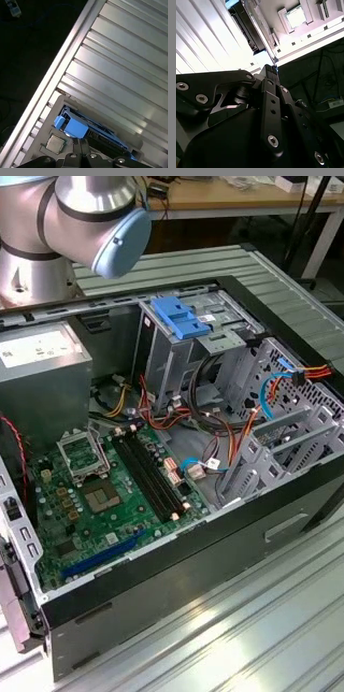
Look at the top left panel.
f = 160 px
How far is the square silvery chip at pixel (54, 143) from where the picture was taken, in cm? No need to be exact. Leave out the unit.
34

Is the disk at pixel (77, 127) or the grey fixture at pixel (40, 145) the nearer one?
disk

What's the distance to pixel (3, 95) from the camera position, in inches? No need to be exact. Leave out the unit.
45

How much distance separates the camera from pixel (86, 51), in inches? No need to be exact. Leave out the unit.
15

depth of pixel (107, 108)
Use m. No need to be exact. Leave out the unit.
0.37

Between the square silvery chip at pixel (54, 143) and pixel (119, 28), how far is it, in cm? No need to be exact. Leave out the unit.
30

